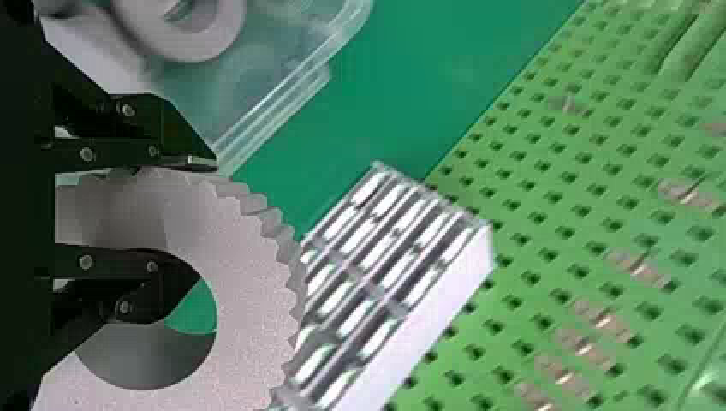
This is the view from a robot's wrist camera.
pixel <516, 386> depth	52 cm
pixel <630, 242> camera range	57 cm
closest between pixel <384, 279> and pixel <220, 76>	pixel <220, 76>
